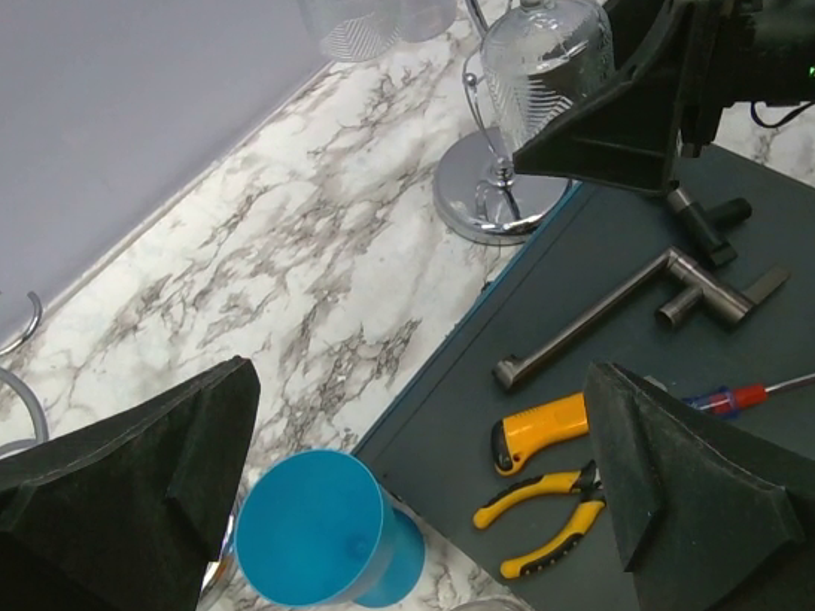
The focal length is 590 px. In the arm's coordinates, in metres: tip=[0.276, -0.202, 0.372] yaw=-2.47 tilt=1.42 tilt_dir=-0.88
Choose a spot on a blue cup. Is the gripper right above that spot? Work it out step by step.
Blue cup: pixel (324, 538)
Spot straight below the gripper: (486, 553)
Error right in the image ~ -0.105 m
Error up in the image ~ 0.006 m
Image right, in the arm's axes = (cos(yaw), sin(yaw)) = (cos(-2.47), sin(-2.47)) = (-0.783, -0.622)
Image up, in the arm's axes = (-sin(yaw), cos(yaw)) = (0.622, -0.783)
Move = error right * image right + error up * image up = -0.105 * (-0.783, -0.622) + 0.006 * (0.622, -0.783) = (0.086, 0.061) m
Goal = tip + move = (0.276, -0.202) + (0.086, 0.061) = (0.362, -0.141) m
Distance to move = sqrt(0.086**2 + 0.061**2) = 0.105 m
Lined up (within 0.02 m)? 0.105 >= 0.02, so no
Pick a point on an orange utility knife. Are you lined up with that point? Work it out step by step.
Orange utility knife: pixel (528, 431)
Spot straight below the gripper: (486, 553)
Error right in the image ~ 0.035 m
Error up in the image ~ 0.081 m
Image right, in the arm's axes = (cos(yaw), sin(yaw)) = (cos(-2.47), sin(-2.47)) = (-0.783, -0.622)
Image up, in the arm's axes = (-sin(yaw), cos(yaw)) = (0.622, -0.783)
Move = error right * image right + error up * image up = 0.035 * (-0.783, -0.622) + 0.081 * (0.622, -0.783) = (0.023, -0.085) m
Goal = tip + move = (0.276, -0.202) + (0.023, -0.085) = (0.299, -0.287) m
Distance to move = sqrt(0.023**2 + (-0.085)**2) = 0.088 m
Lined up (within 0.02 m)? 0.088 >= 0.02, so no
